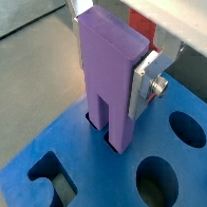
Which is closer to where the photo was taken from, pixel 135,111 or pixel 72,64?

pixel 135,111

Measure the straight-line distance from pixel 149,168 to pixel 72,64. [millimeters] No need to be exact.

211

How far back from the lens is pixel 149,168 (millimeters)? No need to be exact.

195

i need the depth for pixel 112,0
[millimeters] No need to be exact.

314

